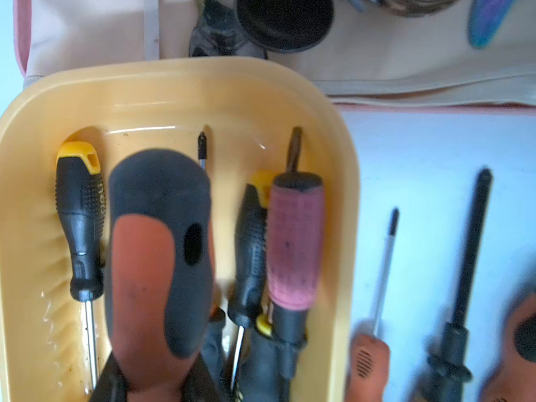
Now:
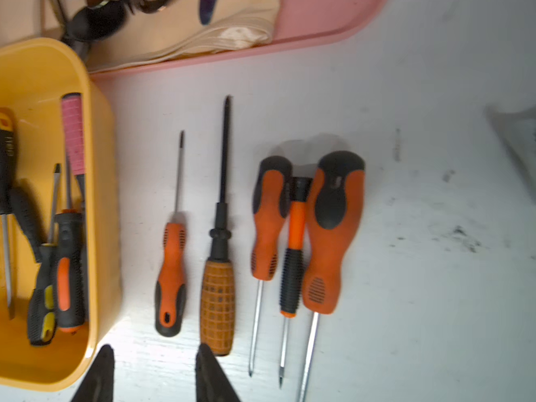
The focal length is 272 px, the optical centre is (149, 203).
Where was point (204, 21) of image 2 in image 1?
[478, 42]
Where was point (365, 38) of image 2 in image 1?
out of view
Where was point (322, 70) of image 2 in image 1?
out of view
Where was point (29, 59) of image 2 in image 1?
[194, 84]
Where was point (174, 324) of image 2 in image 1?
out of view
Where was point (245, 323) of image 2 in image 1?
out of view
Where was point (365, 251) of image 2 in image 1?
out of view
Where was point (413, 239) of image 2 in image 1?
out of view
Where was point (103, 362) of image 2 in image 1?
on the gripper
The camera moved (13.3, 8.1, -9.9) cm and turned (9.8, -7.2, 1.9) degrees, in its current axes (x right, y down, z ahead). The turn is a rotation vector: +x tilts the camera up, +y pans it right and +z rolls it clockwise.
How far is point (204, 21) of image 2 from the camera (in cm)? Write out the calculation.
In image 1: (478, 42)
Lens distortion: small, but non-square pixels can throw off triangulation
Estimated depth ≈ 22.3 cm
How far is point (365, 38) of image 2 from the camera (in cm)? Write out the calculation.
In image 1: out of view, so can't triangulate
Estimated depth ≈ 19.3 cm
